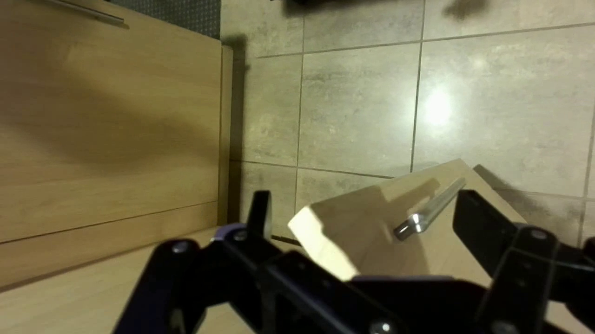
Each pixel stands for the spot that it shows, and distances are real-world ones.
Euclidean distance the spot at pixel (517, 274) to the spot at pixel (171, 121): 95 centimetres
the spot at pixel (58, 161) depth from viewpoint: 71 centimetres
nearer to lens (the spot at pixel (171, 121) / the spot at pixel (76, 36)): the spot at pixel (76, 36)
